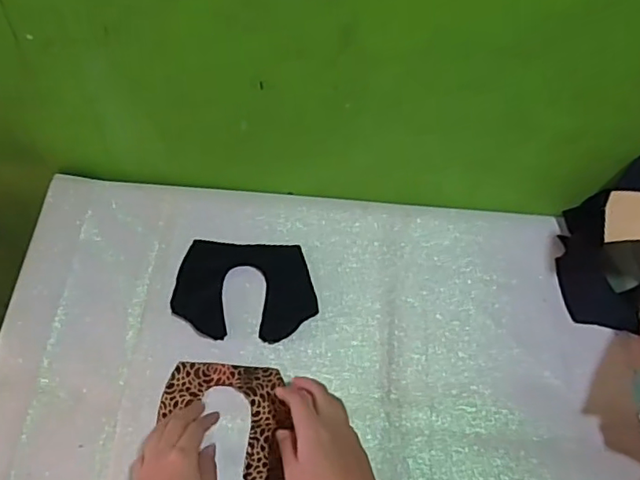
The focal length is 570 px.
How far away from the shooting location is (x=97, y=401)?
0.558 meters

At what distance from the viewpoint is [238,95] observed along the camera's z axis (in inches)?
23.34

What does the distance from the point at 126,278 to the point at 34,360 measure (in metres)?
0.137

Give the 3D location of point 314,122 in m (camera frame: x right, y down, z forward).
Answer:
(-0.010, -0.121, 0.616)

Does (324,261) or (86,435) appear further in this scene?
(324,261)

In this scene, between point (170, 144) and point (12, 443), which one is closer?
point (12, 443)

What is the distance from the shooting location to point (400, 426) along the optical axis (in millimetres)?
577

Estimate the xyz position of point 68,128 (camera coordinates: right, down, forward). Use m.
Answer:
(-0.297, -0.130, 0.645)

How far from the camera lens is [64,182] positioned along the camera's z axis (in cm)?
69.6

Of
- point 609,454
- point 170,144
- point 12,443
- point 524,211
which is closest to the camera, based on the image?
point 12,443

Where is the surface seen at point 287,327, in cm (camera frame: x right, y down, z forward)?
(-3.8, 9.8, 62.0)

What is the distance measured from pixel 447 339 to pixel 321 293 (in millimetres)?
145

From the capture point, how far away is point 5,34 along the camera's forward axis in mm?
534

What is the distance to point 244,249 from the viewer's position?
67.2cm

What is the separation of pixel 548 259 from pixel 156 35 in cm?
49.7

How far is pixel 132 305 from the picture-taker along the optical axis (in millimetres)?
620

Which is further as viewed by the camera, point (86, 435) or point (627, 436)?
point (627, 436)

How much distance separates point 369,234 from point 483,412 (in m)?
0.237

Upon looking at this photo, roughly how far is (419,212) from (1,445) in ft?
1.772

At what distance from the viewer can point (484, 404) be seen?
0.598 metres

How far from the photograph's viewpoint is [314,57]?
0.548 m

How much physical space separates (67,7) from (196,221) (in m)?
0.268

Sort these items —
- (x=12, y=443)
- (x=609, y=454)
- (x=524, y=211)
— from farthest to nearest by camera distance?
1. (x=524, y=211)
2. (x=609, y=454)
3. (x=12, y=443)
